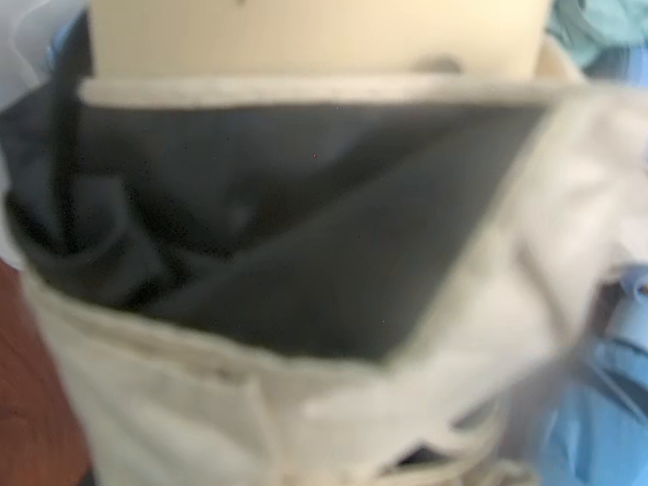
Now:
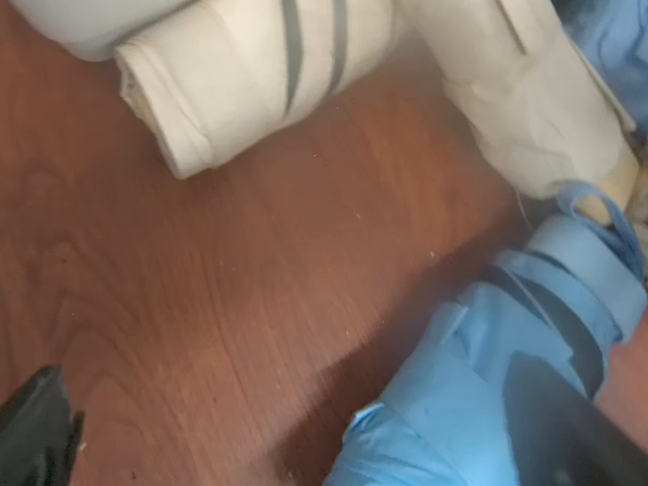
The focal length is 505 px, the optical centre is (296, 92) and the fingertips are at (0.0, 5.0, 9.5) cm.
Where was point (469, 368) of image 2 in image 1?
[571, 474]
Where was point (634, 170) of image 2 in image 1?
out of view
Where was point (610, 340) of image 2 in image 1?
out of view
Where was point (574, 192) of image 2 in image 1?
[635, 275]
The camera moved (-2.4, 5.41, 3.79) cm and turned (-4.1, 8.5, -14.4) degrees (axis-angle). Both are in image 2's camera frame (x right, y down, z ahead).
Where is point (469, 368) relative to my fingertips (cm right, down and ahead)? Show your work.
In image 1: (571, 474)
Lens distortion: small, but non-square pixels can throw off triangulation
Depth by eye ≈ 19.2 cm
Right of the camera ≈ 6.6 cm
Down from the camera ≈ 9.8 cm
From the fingertips = (right, down, depth) - fingertips = (6.6, 9.8, 19.2) - (0.0, 5.0, 9.5) = (6.6, 4.8, 9.7) cm
Would the fingertips close on that exact spot? no
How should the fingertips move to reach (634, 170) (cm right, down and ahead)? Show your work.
In image 1: out of view, so can't triangulate
Depth by eye ≈ 24.5 cm
Right of the camera ≈ 16.4 cm
Down from the camera ≈ 3.5 cm
From the fingertips = (right, down, depth) - fingertips = (16.4, 3.5, 24.5) - (0.0, 5.0, 9.5) = (16.4, -1.5, 15.0) cm
Would the fingertips close on that exact spot? no
